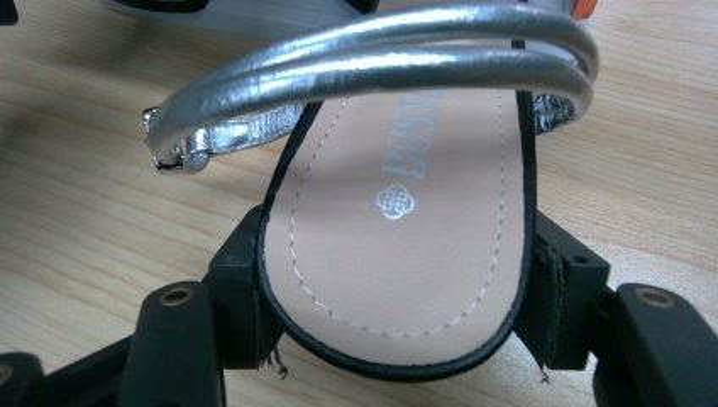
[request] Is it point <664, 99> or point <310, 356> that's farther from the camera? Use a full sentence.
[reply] Between point <664, 99> and point <310, 356>, the object deeper in the scene is point <664, 99>.
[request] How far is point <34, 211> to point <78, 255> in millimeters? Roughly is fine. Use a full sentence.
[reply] The distance separating point <34, 211> and point <78, 255> is roughly 30 mm.
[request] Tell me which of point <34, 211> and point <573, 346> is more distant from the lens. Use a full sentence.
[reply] Ranking point <34, 211> and point <573, 346> by depth, the farther comes out as point <34, 211>.
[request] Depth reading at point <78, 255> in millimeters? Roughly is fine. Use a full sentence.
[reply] The range from the camera to point <78, 255> is 134 mm.
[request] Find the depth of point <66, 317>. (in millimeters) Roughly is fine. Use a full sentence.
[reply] Point <66, 317> is at a depth of 125 mm.
